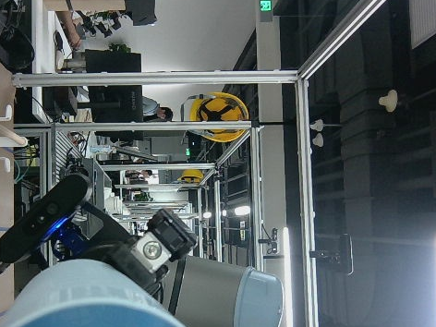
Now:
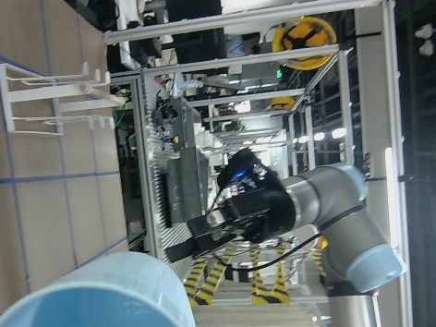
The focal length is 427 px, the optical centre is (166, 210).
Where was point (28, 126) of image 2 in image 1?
out of view
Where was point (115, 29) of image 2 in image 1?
[27, 72]
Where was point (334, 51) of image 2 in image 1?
[247, 127]
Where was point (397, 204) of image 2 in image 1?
[310, 281]
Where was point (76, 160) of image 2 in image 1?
out of view
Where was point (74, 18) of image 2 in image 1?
out of view
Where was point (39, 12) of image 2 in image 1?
out of view
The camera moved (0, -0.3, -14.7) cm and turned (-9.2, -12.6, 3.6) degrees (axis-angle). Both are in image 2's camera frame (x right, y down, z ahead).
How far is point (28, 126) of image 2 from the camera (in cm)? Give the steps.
Match in image 1: out of view, so can't triangulate
Estimated depth ≈ 90.4 cm
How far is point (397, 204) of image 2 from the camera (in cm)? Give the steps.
Match in image 1: (310, 281)
Lens distortion: small
Corrected for the turn = (310, 281) rotated by (9.2, 12.6, -3.6) degrees = (425, 202)
Shift in x = 425 - 397 = 28 px
Pixels from centre = 425 - 166 = 259 px
Depth = (focal length · move right - pixels from centre · move ahead) / shift = (427 · 0 - 259 · (-14.7)) / 28 = (0 - (-3807.3)) / 28 = 3807.3 / 28 = 136.0 cm
